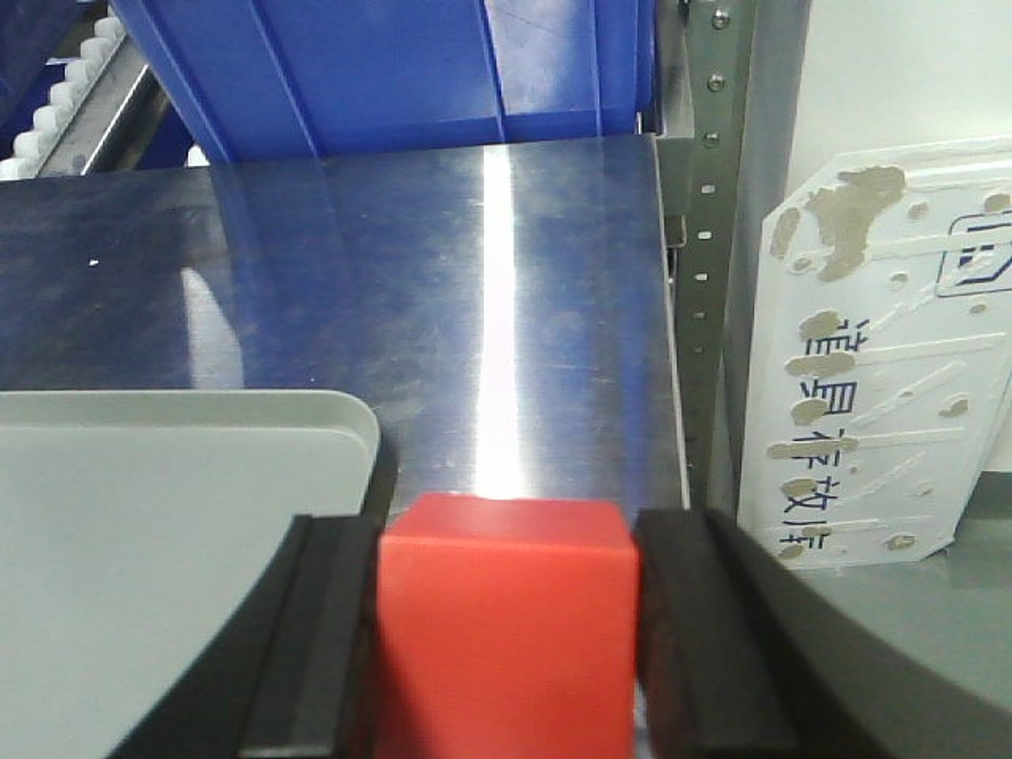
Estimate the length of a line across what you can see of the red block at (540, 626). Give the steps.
Real size ≈ 3.2 cm
Edges: (378, 625), (634, 628)
Size in the image = √((634 - 378)² + (628 - 625)²) = 256 px
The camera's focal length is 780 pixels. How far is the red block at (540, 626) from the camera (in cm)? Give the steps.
Distance = focal length × real size / size in the image = 780 × 3.2 / 256 = 9.8 cm
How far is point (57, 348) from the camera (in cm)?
43.6
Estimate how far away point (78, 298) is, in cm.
46.7
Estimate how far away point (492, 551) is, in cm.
9.6
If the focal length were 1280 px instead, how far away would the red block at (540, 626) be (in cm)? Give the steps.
Distance = focal length × real size / size in the image = 1280 × 3.2 / 256 = 16.0 cm
